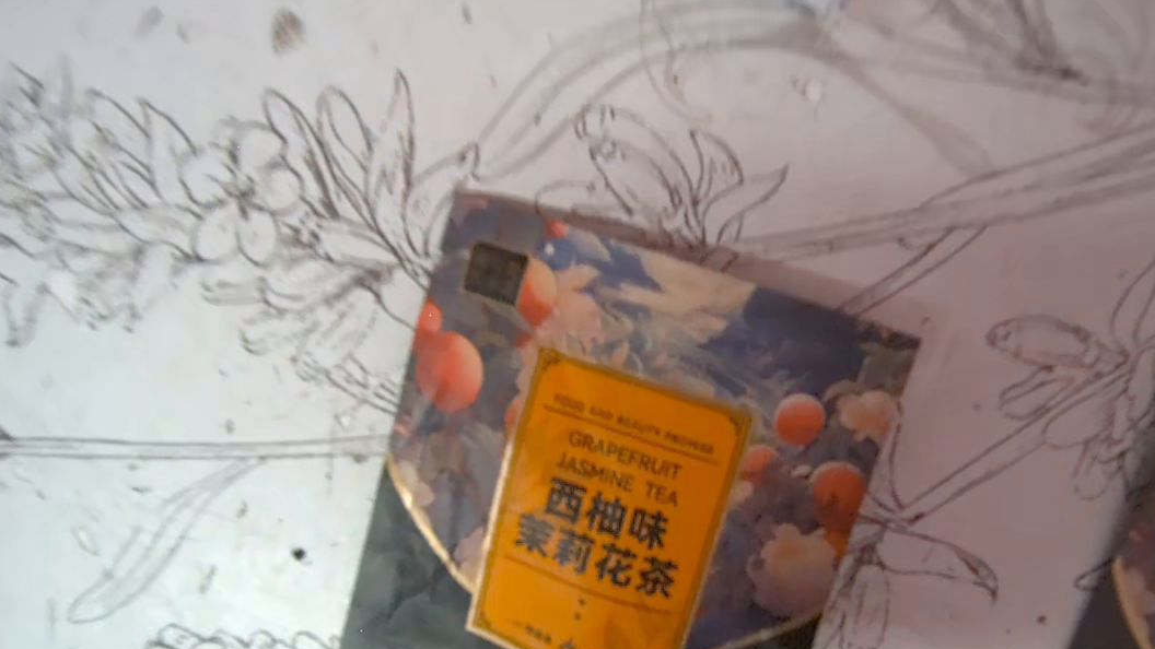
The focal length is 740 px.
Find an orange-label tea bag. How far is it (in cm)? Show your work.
Location: (620, 475)
Endpoints: (497, 494), (710, 558)
Size in pixels = sqrt((710 - 497)^2 + (558 - 494)^2) = 222 px
Actual size ≈ 3.8 cm
Depth = focal length * actual size / size in pixels = 740 * 3.8 / 222 = 12.7 cm
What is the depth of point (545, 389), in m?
0.125
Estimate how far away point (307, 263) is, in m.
0.129
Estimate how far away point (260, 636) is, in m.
0.136
